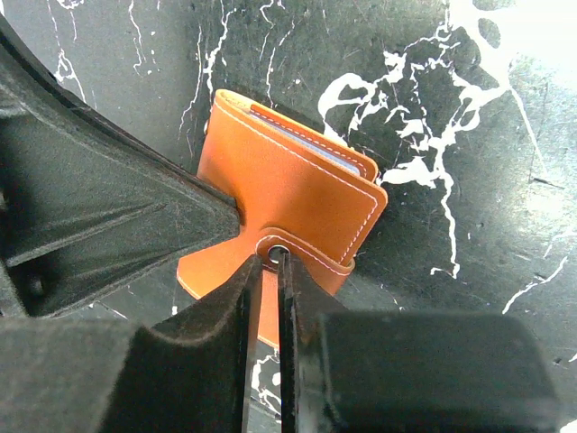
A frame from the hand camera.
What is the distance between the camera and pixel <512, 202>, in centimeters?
12.3cm

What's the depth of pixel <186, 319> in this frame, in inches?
3.0in

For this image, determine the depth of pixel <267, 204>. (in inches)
5.6in

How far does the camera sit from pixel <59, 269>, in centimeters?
11.8cm

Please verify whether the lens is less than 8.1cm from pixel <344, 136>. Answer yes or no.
no

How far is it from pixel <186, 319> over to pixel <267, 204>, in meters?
0.073m

